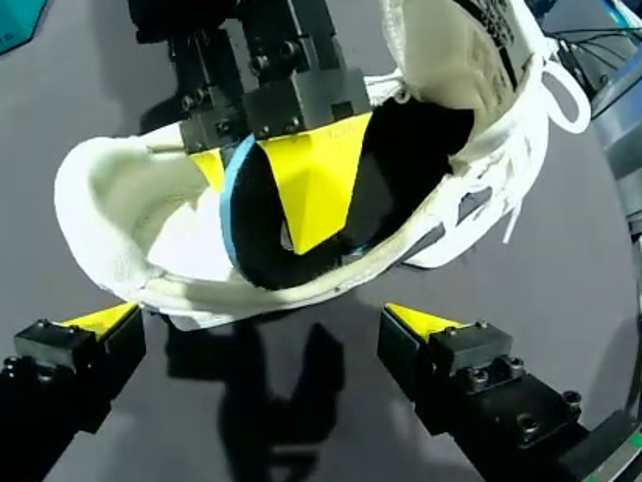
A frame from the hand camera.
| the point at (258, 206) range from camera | 0.097 meters |
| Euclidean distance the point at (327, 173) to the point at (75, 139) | 0.206 meters |
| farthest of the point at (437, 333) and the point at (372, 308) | The point at (372, 308) |
